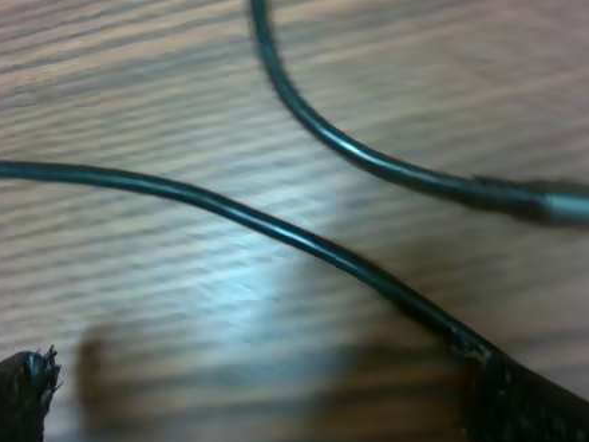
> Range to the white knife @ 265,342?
I can't tell, because I don't see any white knife.
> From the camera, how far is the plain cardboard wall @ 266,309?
I can't answer that: there isn't a plain cardboard wall in the photo.
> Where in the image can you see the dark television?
The camera can't see the dark television from here.
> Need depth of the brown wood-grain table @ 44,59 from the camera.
0.118 metres
